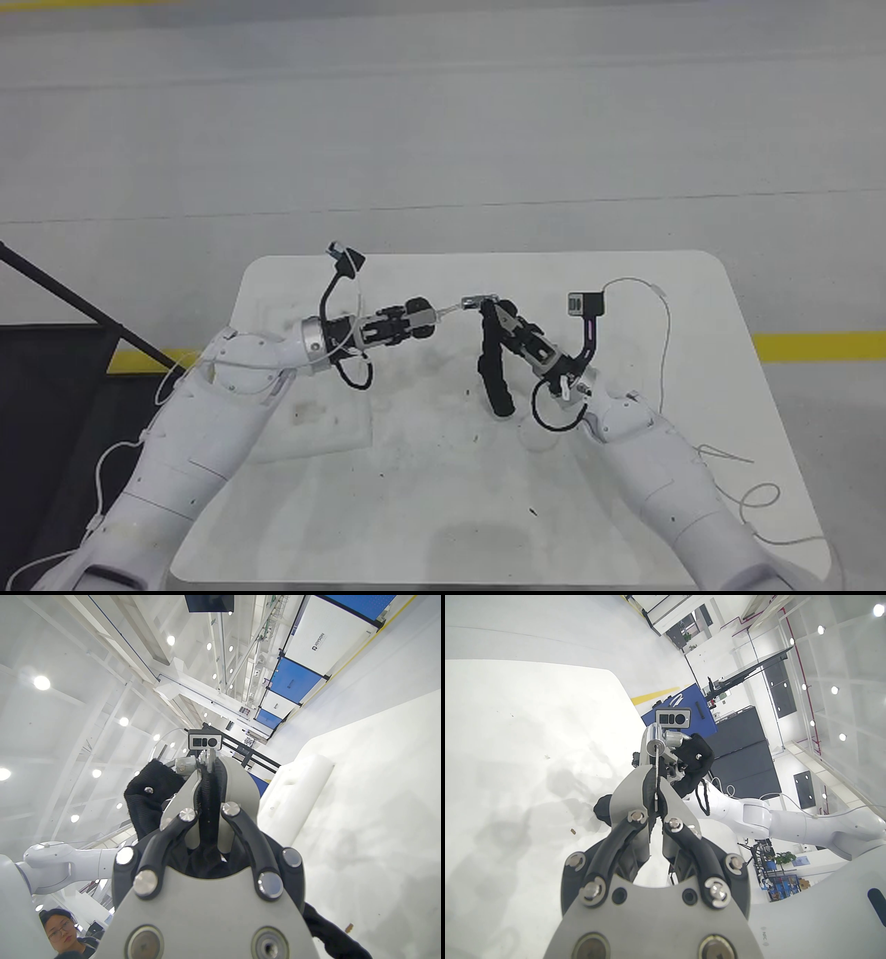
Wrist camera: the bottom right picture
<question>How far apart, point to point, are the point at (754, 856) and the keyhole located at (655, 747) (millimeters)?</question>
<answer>6053 mm.</answer>
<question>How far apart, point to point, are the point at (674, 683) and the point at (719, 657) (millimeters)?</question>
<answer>2856 mm.</answer>
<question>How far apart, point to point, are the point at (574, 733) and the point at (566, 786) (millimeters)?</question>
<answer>125 mm.</answer>
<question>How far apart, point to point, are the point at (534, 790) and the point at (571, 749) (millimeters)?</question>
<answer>117 mm.</answer>
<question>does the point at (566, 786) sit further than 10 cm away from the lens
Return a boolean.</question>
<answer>True</answer>
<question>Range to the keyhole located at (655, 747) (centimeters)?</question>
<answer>16.1 cm.</answer>
